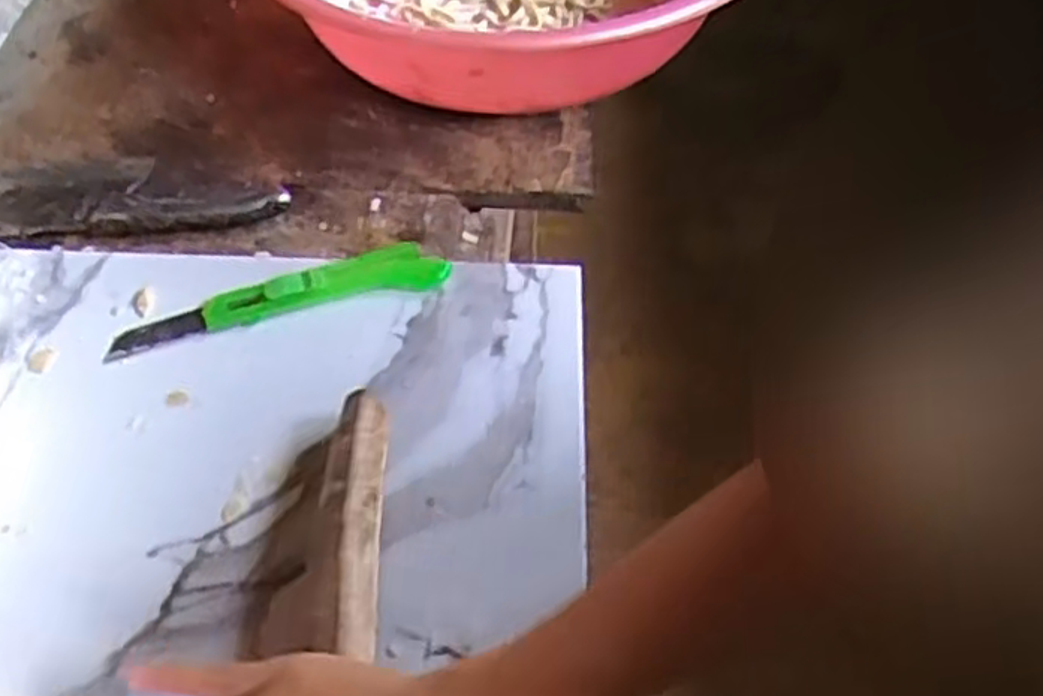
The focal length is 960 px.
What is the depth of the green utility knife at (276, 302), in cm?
56.3
